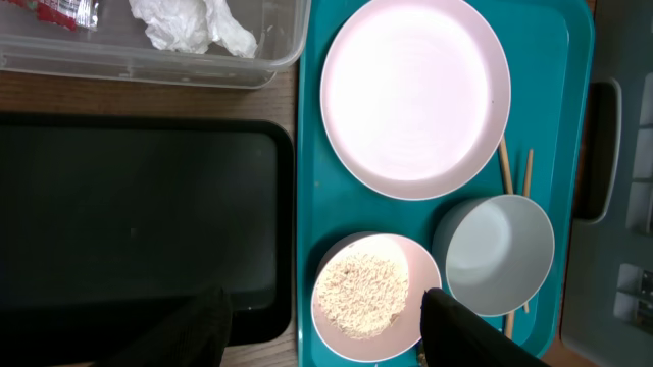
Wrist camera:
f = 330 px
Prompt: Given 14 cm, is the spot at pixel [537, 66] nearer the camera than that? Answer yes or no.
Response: no

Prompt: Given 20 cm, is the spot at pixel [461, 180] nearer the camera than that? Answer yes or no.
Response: no

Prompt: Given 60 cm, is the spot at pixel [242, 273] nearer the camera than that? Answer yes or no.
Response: yes

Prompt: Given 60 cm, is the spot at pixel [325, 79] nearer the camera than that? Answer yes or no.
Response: yes

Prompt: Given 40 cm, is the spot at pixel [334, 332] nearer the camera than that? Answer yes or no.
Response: yes

